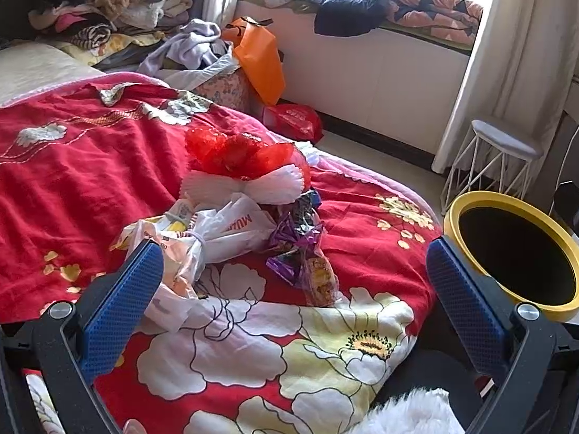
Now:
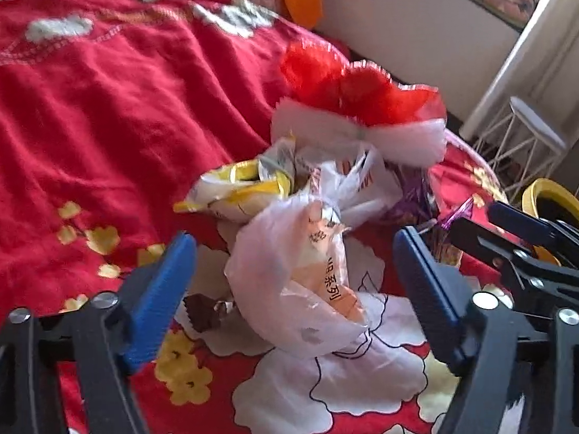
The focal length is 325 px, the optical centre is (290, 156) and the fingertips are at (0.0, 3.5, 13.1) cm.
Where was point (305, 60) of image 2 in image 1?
[195, 141]
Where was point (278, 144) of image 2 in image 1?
[177, 203]
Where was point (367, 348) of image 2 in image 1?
[228, 333]
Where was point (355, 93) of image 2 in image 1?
[232, 159]
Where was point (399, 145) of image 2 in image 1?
[264, 190]
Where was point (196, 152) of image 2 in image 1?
[126, 215]
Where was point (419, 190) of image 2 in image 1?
[288, 222]
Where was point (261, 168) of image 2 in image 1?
[164, 220]
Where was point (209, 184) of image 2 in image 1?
[126, 231]
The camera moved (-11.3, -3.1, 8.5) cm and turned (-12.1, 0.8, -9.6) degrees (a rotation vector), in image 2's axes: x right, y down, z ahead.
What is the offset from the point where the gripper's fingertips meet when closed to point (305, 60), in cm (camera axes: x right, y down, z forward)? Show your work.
Match in image 1: (195, 141)
Lens distortion: small
Corrected for the turn = (195, 141) rotated by (12.1, -0.8, 9.6) degrees = (196, 54)
Disparity in x = 196 - 305 = -109 px
Pixels from centre = 196 - 290 = -94 px
Depth = (focal length * move right - pixels from centre * move ahead) / disparity = (325 * (-11.3) - (-94) * 8.5) / (-109) = (-3672.5 - (-799)) / (-109) = -2873.5 / (-109) = 26.4 cm
Right of the camera ~ 1.2 cm
Down from the camera ~ -8.0 cm
Offset = (right, down, depth) - fingertips = (1.2, -8.0, 26.4) - (0.0, 3.5, 13.1) = (1.2, -11.5, 13.3) cm
Would the fingertips close on that exact spot? no
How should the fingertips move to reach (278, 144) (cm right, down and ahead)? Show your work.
Match in image 1: (177, 203)
Lens distortion: too large to triangulate
Depth ~ 23.3 cm
Right of the camera = (x - centre x) * depth / focal length = (278 - 290) * 23.3 / 325 = -0.9 cm
Down from the camera = (y - centre y) * depth / focal length = (144 - 156) * 23.3 / 325 = -0.9 cm
Offset = (right, down, depth) - fingertips = (-0.9, -0.9, 23.3) - (0.0, 3.5, 13.1) = (-0.9, -4.4, 10.2) cm
Would the fingertips close on that exact spot? no
